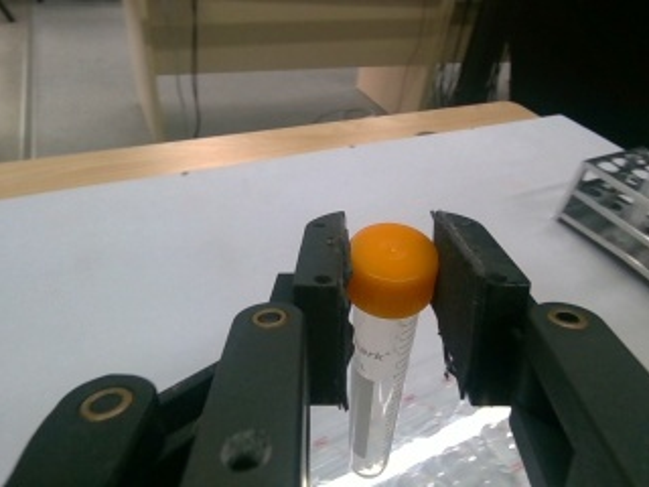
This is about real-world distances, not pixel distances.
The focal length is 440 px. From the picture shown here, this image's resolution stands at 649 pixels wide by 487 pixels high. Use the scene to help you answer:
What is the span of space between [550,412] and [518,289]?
0.068 ft

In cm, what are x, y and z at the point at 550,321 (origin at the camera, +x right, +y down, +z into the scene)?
(3.7, 1.3, 7.0)

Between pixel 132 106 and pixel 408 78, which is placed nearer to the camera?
pixel 408 78

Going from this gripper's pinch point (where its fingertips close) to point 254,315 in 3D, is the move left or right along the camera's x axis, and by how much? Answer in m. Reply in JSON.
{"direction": "left", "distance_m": 0.027}

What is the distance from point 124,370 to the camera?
285 mm

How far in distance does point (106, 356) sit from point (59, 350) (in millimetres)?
30

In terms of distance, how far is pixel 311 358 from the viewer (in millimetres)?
81

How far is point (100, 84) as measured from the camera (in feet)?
7.301

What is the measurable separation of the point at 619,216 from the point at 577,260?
0.184 ft

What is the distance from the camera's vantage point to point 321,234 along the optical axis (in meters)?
0.100

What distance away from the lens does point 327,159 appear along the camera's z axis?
0.510 metres

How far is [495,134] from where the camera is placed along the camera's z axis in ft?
2.011

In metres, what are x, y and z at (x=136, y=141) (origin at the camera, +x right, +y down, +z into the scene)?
(-0.762, -0.418, 1.826)

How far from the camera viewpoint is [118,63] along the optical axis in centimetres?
244.1

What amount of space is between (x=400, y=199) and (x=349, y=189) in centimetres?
5.5

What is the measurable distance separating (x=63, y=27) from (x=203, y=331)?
324.3 cm

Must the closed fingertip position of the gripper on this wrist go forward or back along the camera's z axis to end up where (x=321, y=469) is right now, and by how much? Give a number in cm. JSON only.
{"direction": "forward", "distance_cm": 13.3}

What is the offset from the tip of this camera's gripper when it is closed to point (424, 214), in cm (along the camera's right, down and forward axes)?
(8.8, -3.2, 33.7)

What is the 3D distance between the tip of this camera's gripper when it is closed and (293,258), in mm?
271

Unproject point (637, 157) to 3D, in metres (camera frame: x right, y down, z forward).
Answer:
(0.322, -0.089, 0.434)

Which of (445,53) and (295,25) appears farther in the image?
(445,53)

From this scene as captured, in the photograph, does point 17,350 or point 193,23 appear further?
point 193,23

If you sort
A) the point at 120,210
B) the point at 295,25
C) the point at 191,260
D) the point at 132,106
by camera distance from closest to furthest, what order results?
the point at 191,260
the point at 120,210
the point at 295,25
the point at 132,106

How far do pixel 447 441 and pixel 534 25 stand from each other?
5.046 ft

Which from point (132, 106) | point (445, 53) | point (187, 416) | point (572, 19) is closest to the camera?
point (187, 416)

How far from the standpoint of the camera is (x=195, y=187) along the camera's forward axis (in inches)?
17.41

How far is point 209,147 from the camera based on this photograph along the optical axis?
53.7 centimetres
